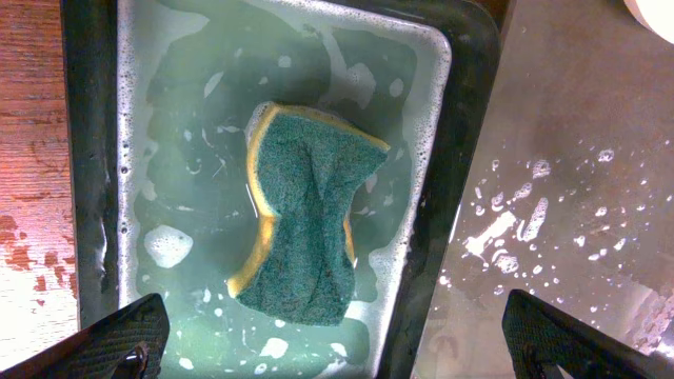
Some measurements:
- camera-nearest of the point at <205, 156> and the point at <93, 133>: The point at <93, 133>.
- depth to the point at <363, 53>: 19.1 centimetres.
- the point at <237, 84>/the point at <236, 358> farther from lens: The point at <236, 358>.
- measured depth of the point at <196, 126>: 18.5 centimetres.
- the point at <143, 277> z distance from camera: 20.3 centimetres.
